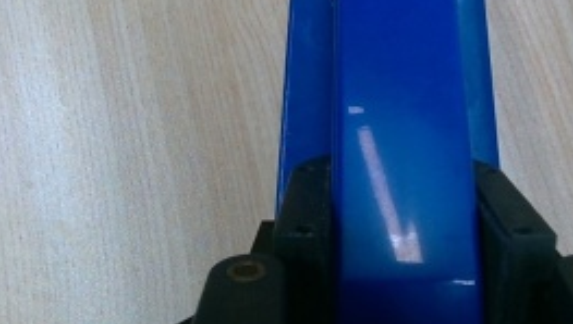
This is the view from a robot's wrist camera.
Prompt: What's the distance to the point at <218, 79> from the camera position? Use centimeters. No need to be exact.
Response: 13 centimeters.

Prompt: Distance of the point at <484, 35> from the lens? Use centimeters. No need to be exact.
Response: 12 centimeters.

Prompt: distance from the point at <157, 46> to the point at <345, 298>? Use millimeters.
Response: 94 millimeters.

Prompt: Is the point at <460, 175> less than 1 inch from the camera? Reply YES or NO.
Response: NO.

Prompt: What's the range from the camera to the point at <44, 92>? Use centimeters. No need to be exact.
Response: 14 centimeters.

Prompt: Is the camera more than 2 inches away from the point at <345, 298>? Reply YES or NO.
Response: YES.

